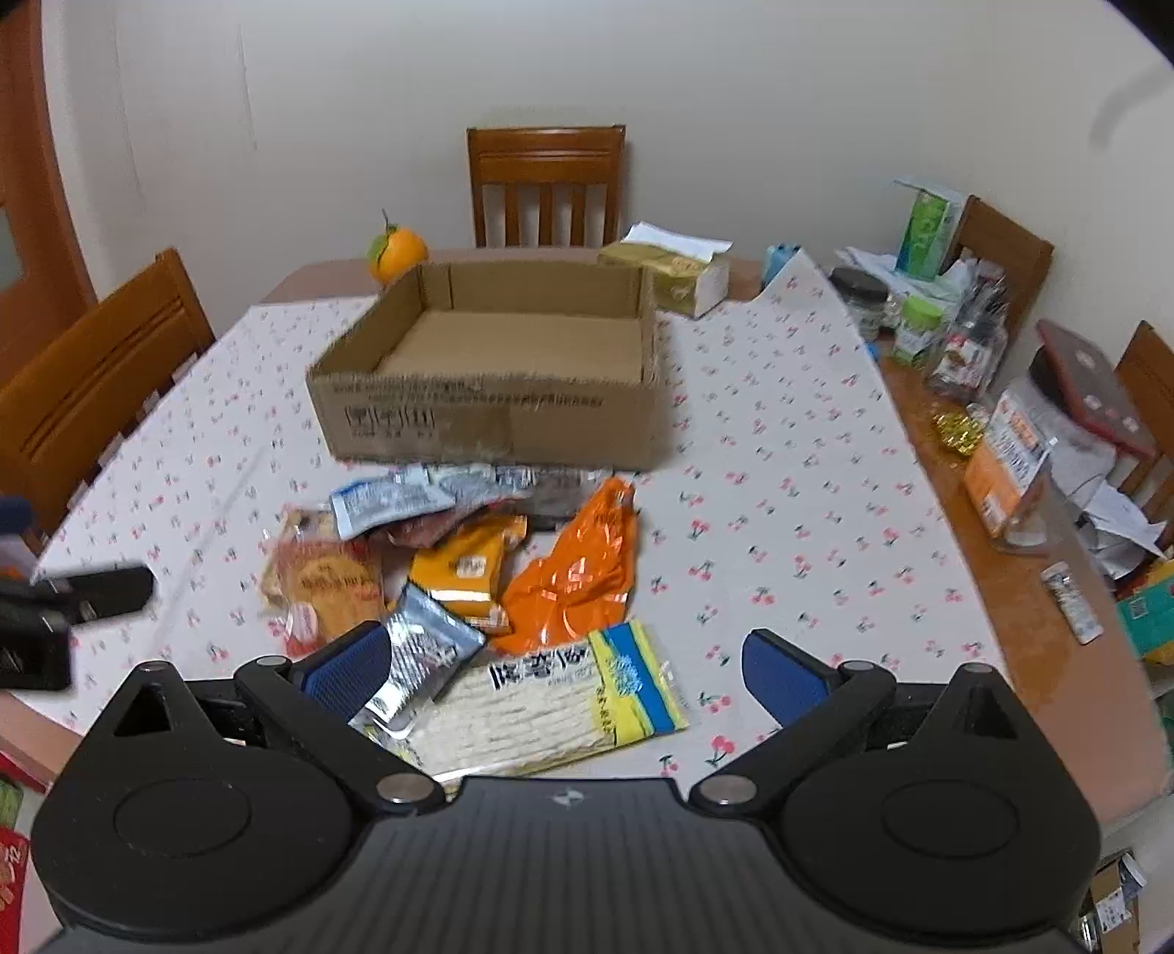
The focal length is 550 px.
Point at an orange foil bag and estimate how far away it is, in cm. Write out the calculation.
Location: (580, 573)
Edge pixels: (548, 552), (621, 621)
Size in pixels = sqrt((621 - 548)^2 + (621 - 552)^2) = 100 px
Real size: about 6.0 cm
Depth = focal length * real size / size in pixels = 550 * 6.0 / 100 = 33.0 cm
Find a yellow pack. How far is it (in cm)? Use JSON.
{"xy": [463, 566], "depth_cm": 30.4}
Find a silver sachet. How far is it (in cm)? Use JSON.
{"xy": [426, 654], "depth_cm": 26.6}
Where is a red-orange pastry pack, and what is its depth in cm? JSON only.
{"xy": [331, 580], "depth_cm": 28.4}
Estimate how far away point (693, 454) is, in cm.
41.3
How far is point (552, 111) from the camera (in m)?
1.09
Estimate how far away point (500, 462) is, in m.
0.40
